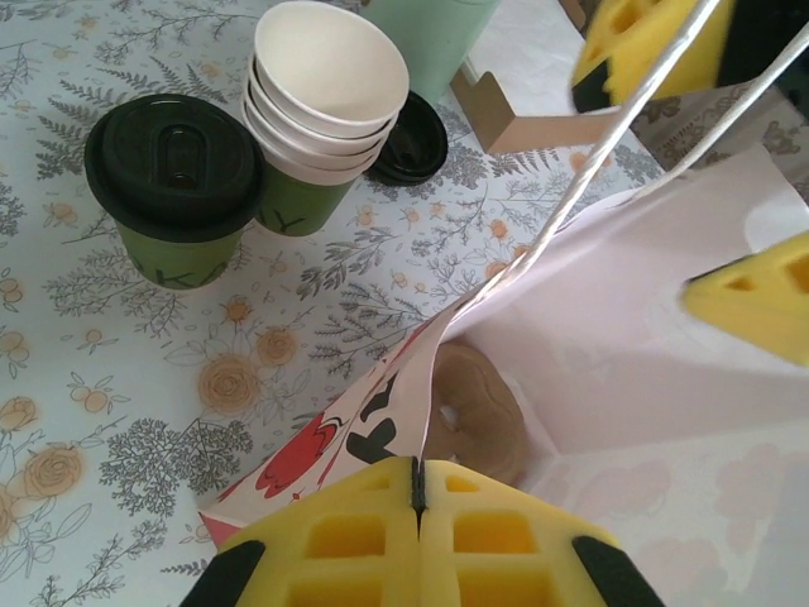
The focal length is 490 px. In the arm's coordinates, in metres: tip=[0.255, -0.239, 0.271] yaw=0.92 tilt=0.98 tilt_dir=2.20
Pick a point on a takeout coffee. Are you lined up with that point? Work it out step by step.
Takeout coffee: at (172, 190)
Spot straight below the gripper: (256, 533)
Error right in the image: about -0.073 m
Error up in the image: about 0.145 m
Image right, in the arm's axes = (cos(yaw), sin(yaw)) = (cos(0.92), sin(0.92)) = (0.606, 0.796)
Image up, in the arm's axes = (-sin(yaw), cos(yaw)) = (-0.796, 0.606)
Move = error right * image right + error up * image up = -0.073 * (0.606, 0.796) + 0.145 * (-0.796, 0.606) = (-0.160, 0.030) m
Goal = tip + move = (0.255, -0.239) + (-0.160, 0.030) = (0.095, -0.209) m
Distance to move = sqrt((-0.160)^2 + 0.030^2) = 0.163 m
Lined up (within 0.02 m)? 0.163 >= 0.02, so no
